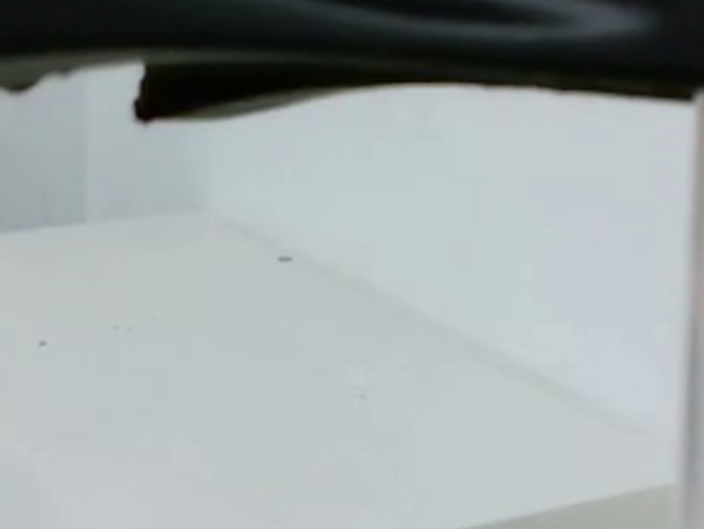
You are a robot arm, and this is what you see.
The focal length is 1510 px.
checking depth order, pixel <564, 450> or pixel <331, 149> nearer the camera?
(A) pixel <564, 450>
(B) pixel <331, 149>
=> (A)
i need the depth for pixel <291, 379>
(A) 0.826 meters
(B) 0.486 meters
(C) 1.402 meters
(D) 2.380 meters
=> (A)
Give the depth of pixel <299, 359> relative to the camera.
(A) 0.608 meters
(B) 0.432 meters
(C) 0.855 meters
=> (C)
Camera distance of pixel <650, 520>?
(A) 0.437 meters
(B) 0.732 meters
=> (B)
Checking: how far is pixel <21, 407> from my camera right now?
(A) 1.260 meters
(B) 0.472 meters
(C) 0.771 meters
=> (C)
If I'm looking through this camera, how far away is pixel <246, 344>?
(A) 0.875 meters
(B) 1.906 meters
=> (A)
